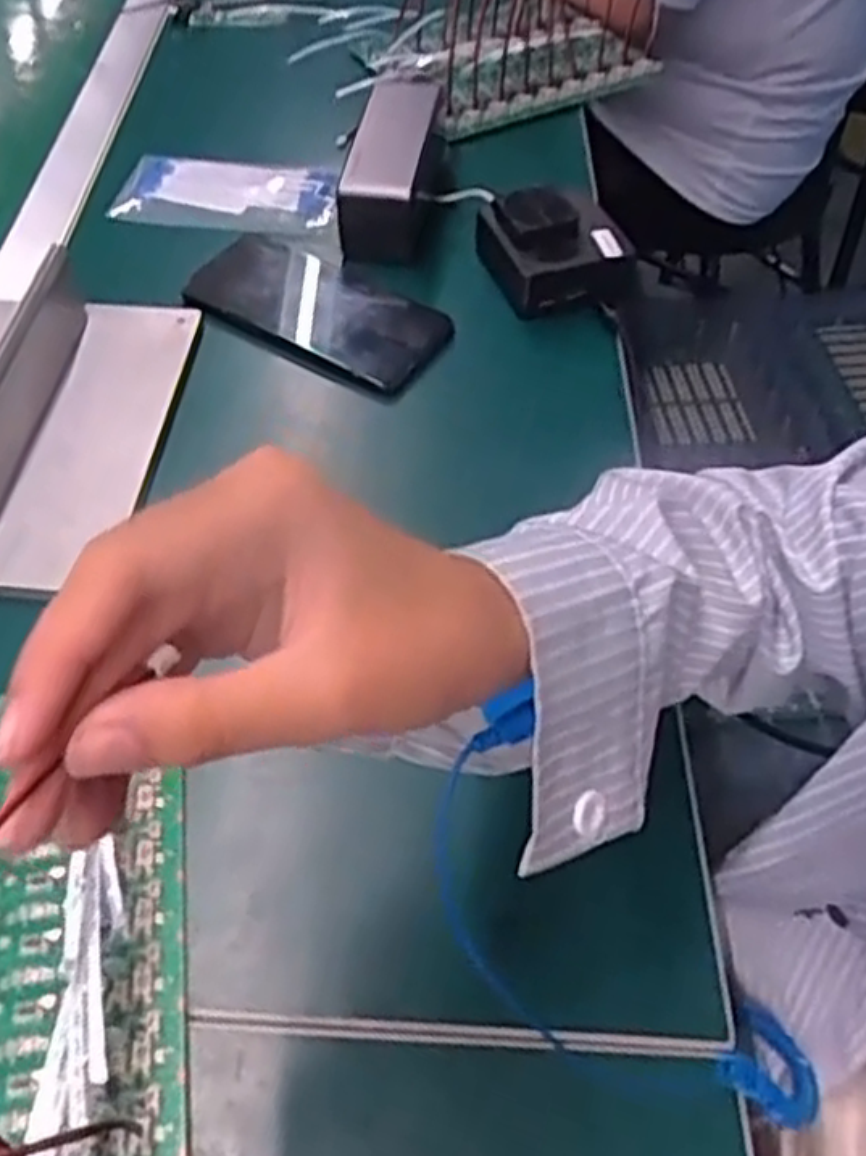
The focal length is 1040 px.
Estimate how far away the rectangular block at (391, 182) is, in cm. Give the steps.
Opposite edges: (420, 76), (363, 263)
Physical span ≈ 12.6 cm
Span in the image = sqrt((420 - 363)^2 + (263 - 76)^2) = 195 px
Distance from the camera = focal length * physical span / span in the image = 1040 * 12.6 / 195 = 67.2 cm
